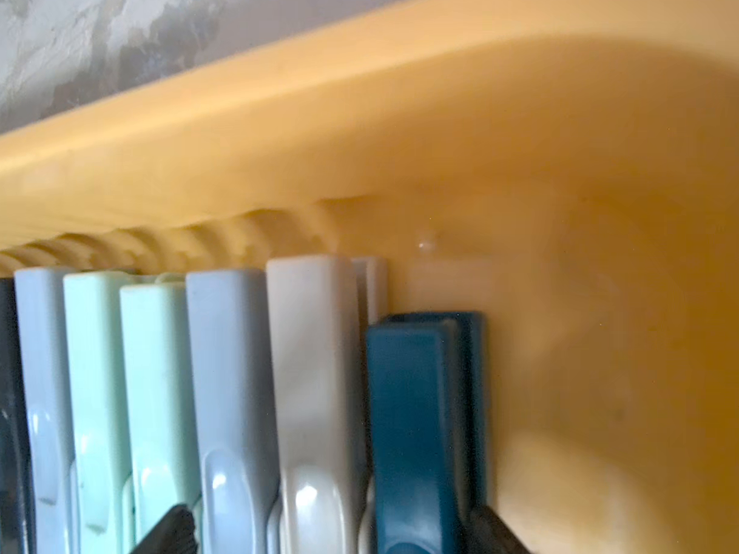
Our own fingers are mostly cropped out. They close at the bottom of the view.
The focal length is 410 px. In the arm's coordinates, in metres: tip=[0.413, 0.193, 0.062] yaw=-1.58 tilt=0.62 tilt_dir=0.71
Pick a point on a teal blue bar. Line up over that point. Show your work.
Teal blue bar: at (416, 447)
Where the gripper would land: (333, 536)
Offset right in the picture ≈ 0.019 m
Offset up in the picture ≈ 0.021 m
Picture right, in the arm's axes = (cos(yaw), sin(yaw)) = (cos(-1.58), sin(-1.58)) = (-0.009, -1.000)
Picture up, in the arm's axes = (-sin(yaw), cos(yaw)) = (1.000, -0.009)
Move = offset right * picture right + offset up * picture up = 0.019 * (-0.009, -1.000) + 0.021 * (1.000, -0.009) = (0.021, -0.019) m
Target = tip + move = (0.413, 0.193) + (0.021, -0.019) = (0.434, 0.174) m
Distance to move = sqrt(0.021^2 + (-0.019)^2) = 0.028 m
Already lined up (within 0.02 m)? 0.028 >= 0.02, so no
